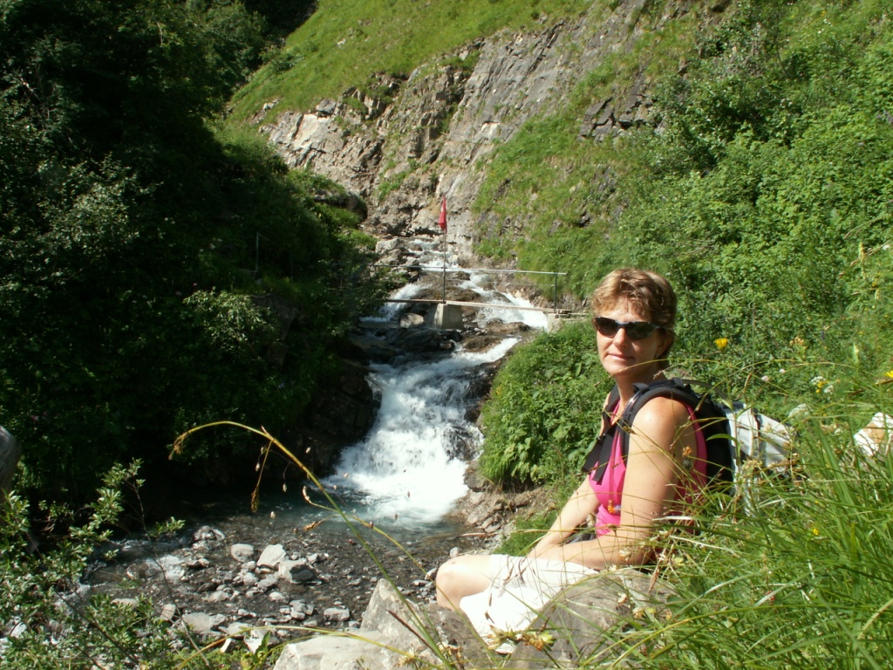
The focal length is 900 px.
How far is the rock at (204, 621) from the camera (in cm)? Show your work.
Endpoints: (182, 618), (226, 618)
Actual size ≈ 34.3 cm
Size in pixels = 226 - 182 = 44 px
Depth = focal length · actual size / size in pixels = 900 · 34.3 / 44 = 701.6 cm
